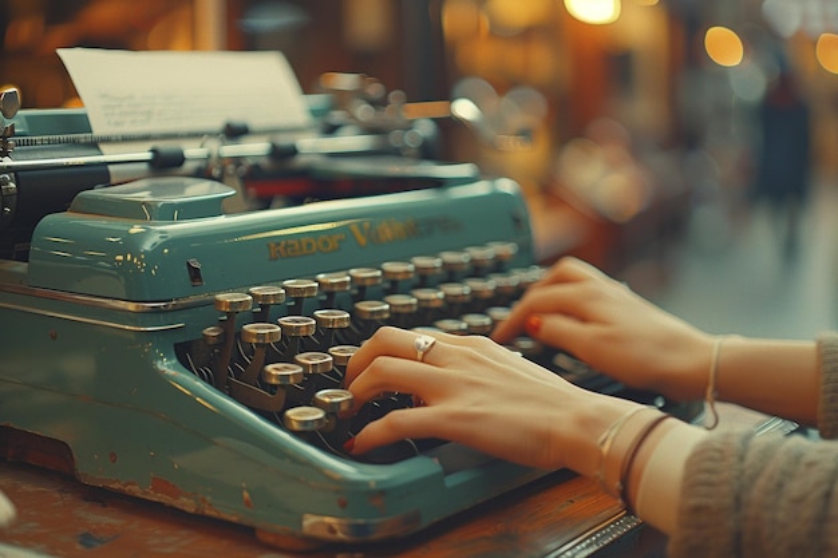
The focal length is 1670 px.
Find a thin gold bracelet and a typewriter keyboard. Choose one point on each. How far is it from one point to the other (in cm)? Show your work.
Thin gold bracelet: at (712, 387), depth ≈ 102.5 cm
Typewriter keyboard: at (338, 319), depth ≈ 94.0 cm
Offset in the image plane ≈ 23.1 cm
Depth offset = 102.5 − 94.0 = 8.5 cm
Total distance = √(offset in the image plane² + depth offset²) = √(23.1² + 8.5²) = 24.6 cm
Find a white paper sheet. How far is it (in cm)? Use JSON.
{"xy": [184, 91], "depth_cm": 112.5}
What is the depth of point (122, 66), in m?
1.08
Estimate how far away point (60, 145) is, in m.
1.02
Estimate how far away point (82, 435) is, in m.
0.92
